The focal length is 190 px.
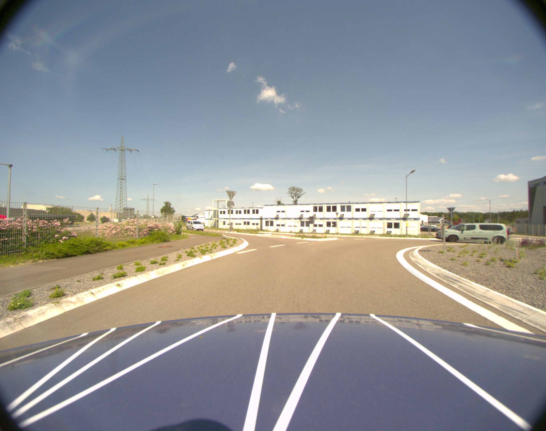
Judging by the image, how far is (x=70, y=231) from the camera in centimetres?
791

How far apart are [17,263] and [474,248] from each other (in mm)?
20014

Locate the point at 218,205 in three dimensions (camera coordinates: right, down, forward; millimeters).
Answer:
(-17158, -3777, 59374)

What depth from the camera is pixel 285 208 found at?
126 ft

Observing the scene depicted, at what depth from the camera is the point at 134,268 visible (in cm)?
635

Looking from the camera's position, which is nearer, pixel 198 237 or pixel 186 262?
pixel 186 262

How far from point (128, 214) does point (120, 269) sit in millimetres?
6570

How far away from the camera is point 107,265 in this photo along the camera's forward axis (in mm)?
6742

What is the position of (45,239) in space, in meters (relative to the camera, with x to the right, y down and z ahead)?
(-8.53, 0.83, 7.15)

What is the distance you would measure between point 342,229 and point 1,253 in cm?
3517

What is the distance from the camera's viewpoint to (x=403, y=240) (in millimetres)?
19439

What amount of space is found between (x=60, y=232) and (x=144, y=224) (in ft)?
23.4

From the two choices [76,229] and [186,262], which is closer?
[186,262]

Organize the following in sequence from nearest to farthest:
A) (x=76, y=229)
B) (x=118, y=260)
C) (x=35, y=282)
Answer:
(x=35, y=282) < (x=118, y=260) < (x=76, y=229)

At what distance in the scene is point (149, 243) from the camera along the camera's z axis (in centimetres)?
1166

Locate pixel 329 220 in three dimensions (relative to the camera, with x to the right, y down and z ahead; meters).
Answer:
(10.16, 0.50, 35.15)

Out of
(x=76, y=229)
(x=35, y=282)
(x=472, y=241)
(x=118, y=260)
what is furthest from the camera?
(x=472, y=241)

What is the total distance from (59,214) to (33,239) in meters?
1.13

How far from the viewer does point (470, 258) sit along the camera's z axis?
6987 millimetres

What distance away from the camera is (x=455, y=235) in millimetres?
16900

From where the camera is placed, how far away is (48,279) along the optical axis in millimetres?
5066

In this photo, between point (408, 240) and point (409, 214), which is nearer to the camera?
point (408, 240)

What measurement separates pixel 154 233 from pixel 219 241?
176 inches
